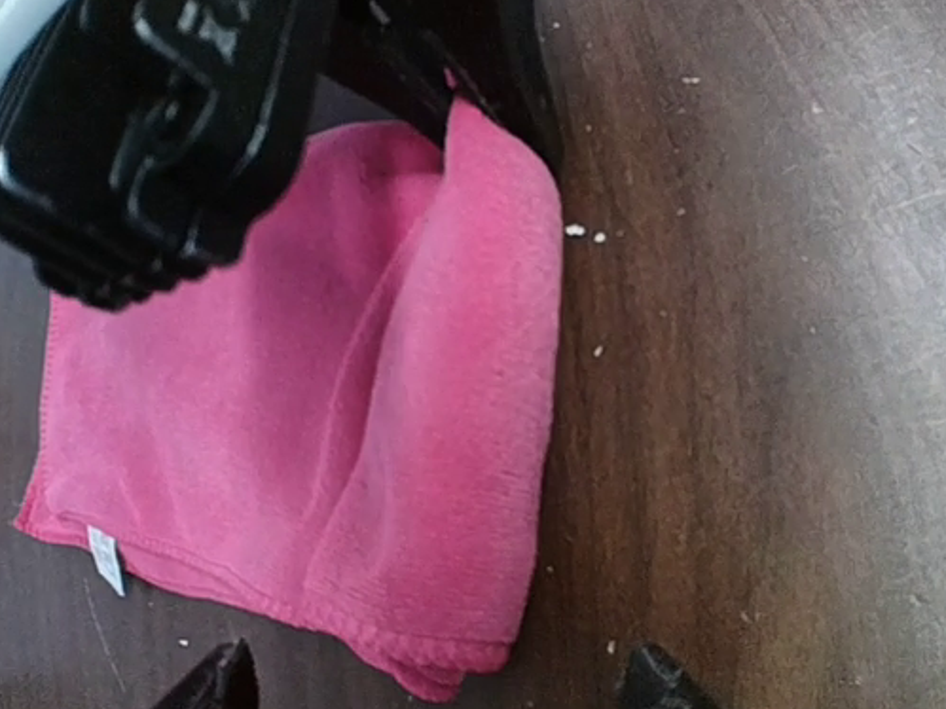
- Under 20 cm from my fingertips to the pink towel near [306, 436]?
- Yes.
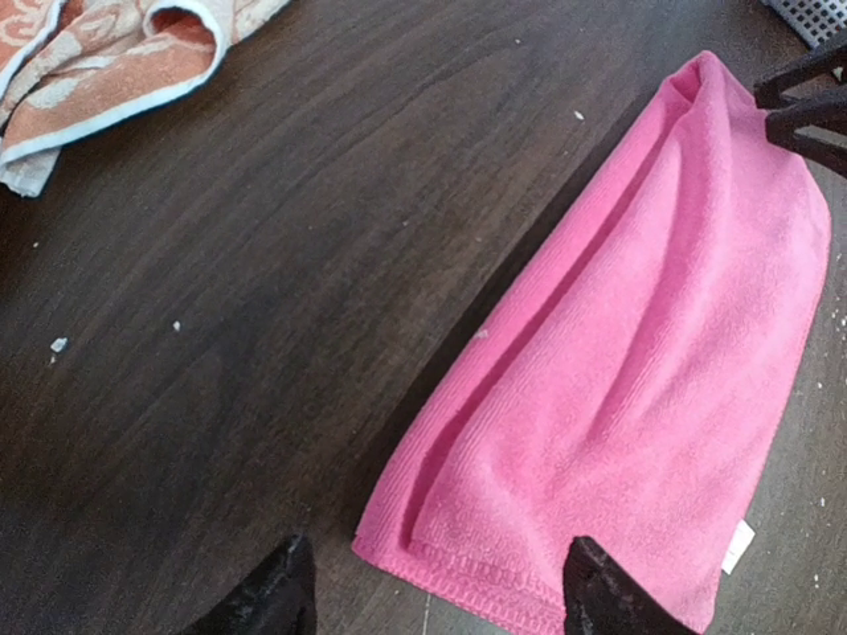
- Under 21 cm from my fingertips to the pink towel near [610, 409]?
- Yes.
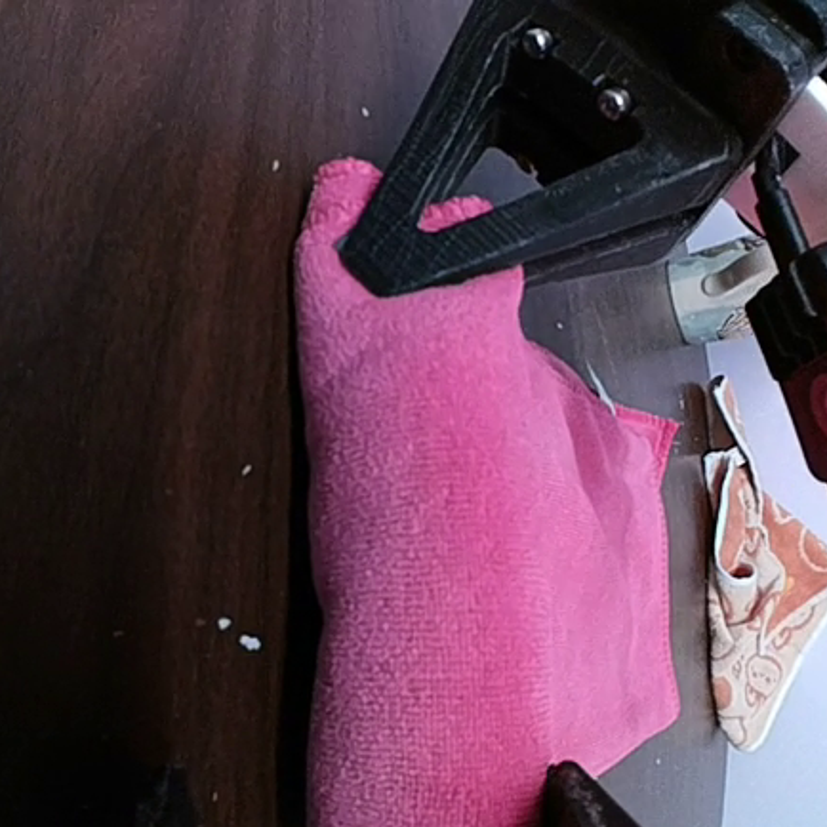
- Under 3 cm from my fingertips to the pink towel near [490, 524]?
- No.
